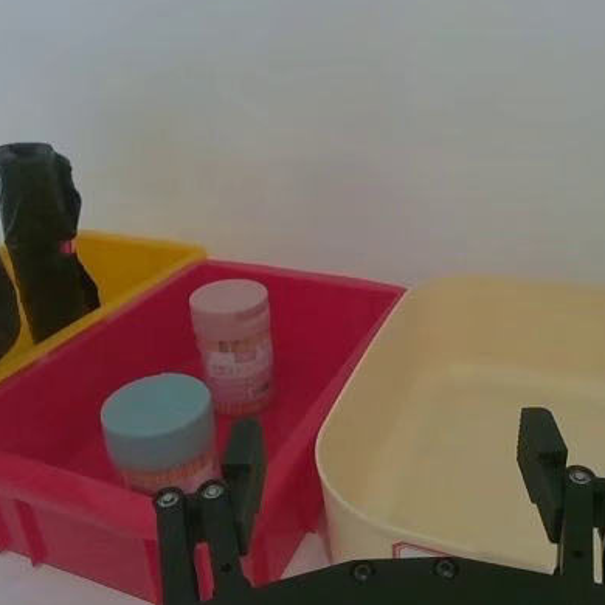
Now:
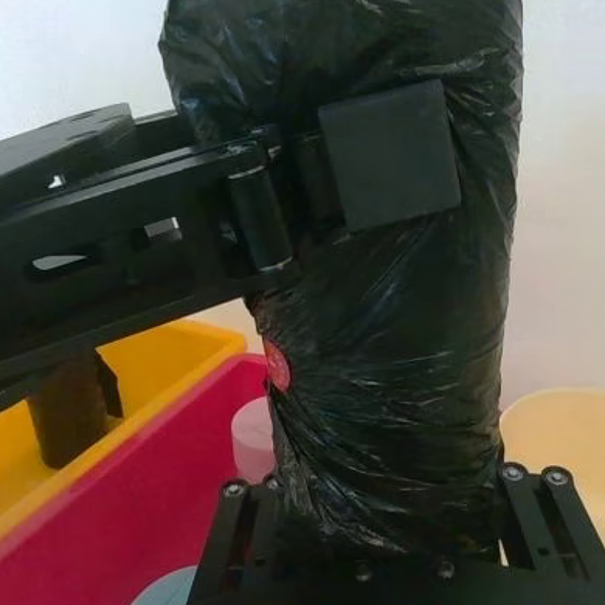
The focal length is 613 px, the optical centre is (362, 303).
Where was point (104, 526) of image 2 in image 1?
[90, 380]
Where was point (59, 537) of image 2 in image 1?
[55, 381]
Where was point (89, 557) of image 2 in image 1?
[79, 403]
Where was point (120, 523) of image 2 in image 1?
[103, 381]
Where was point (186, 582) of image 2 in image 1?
[151, 384]
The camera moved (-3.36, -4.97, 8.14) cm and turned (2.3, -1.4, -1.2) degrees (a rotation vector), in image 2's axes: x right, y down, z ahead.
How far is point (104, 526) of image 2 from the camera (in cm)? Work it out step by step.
Match in image 1: (90, 380)
Lens distortion: small
Corrected for the turn = (90, 380) rotated by (-2.3, 1.4, 1.2) degrees = (104, 399)
Disparity in y = 399 - 526 = -127 px
Pixels from centre = 399 - 303 = 96 px
Depth = (focal length * move down - pixels from centre * move ahead) / disparity = (613 * (-4.97) - 96 * 8.14) / (-127) = (-3046.61 - 781.44) / (-127) = -3828.05 / (-127) = 30.1 cm
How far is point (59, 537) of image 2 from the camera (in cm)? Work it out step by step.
Match in image 1: (55, 381)
Lens distortion: small
Corrected for the turn = (55, 381) rotated by (-2.3, 1.4, 1.2) degrees = (70, 399)
Disparity in y = 399 - 537 = -138 px
Pixels from centre = 399 - 303 = 96 px
Depth = (focal length * move down - pixels from centre * move ahead) / disparity = (613 * (-4.97) - 96 * 8.14) / (-138) = (-3046.61 - 781.44) / (-138) = -3828.05 / (-138) = 27.7 cm
